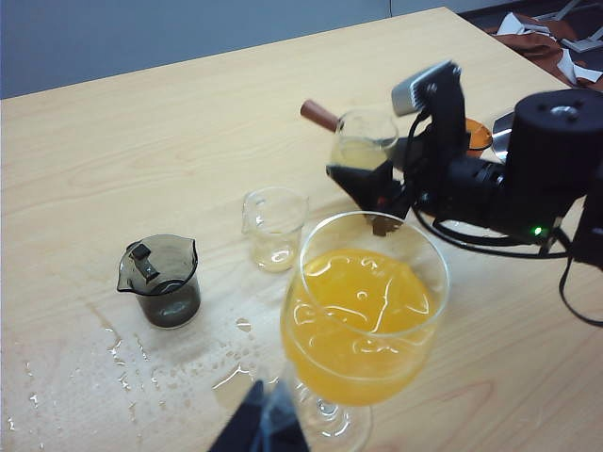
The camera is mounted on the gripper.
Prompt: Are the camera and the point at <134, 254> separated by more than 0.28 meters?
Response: yes

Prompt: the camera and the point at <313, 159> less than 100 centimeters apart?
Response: yes

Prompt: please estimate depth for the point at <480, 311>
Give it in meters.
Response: 0.405 meters or so.

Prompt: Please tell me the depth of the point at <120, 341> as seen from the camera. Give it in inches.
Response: Close to 14.2 inches.

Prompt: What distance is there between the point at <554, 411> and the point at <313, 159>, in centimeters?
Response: ~35.1 centimeters

